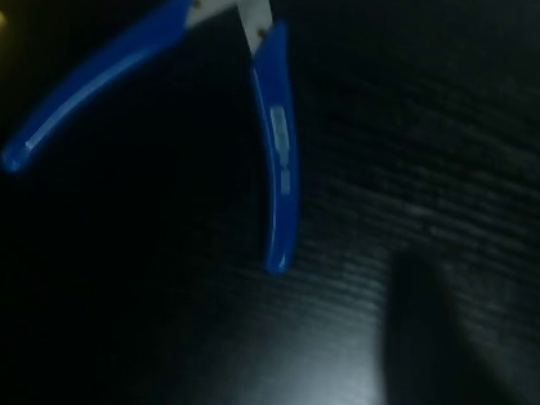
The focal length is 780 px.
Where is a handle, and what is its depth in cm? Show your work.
Pixel: (161, 29)
Opposite edges: (2, 157), (192, 1)
Span in the image = √((192 − 2)² + (157 − 1)²) = 246 px
Actual span ≈ 8.6 cm
Distance from the camera = focal length × actual span / span in the image = 780 × 8.6 / 246 = 27.3 cm
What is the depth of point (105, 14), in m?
0.27
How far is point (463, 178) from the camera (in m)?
0.29
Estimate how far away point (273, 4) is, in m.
0.28
